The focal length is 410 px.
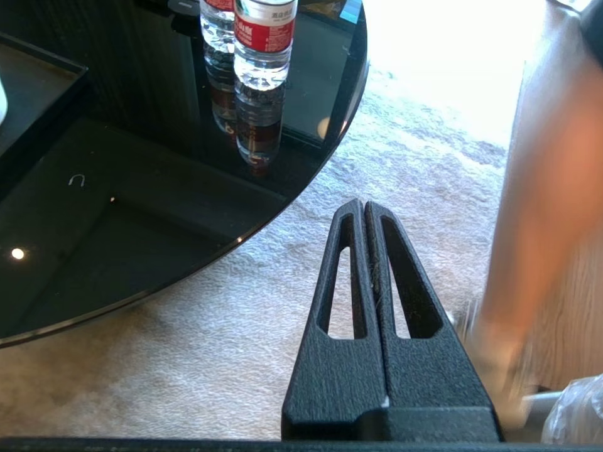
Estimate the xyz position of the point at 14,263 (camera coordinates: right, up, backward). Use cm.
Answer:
(-25.0, -3.3, -37.2)

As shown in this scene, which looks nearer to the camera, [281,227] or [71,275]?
[71,275]

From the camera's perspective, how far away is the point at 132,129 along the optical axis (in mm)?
454

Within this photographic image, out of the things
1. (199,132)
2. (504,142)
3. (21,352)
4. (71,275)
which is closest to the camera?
(71,275)

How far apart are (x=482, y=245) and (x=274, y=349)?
1.796 ft

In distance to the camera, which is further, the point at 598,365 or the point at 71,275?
the point at 598,365

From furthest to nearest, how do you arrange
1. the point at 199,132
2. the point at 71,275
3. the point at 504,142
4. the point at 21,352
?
the point at 504,142 → the point at 21,352 → the point at 199,132 → the point at 71,275

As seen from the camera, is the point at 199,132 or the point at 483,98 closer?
the point at 199,132

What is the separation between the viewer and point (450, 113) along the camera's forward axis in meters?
1.122

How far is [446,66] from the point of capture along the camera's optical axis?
120.9cm

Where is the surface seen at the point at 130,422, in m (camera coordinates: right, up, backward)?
(-0.288, -0.334, -0.706)

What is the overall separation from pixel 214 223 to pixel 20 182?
187 mm

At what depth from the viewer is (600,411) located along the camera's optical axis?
0.524m

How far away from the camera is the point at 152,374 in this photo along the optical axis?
74.5 centimetres

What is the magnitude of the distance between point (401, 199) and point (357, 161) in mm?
146

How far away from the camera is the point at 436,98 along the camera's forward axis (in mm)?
1143

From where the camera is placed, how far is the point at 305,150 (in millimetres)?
469

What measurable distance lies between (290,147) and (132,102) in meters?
0.184

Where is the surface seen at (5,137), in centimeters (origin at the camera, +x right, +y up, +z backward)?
(-29.1, 8.7, -42.4)

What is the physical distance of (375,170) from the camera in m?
1.007

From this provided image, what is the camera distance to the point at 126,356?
75.2 cm

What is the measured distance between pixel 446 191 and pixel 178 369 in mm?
728

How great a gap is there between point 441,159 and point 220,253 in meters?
0.813
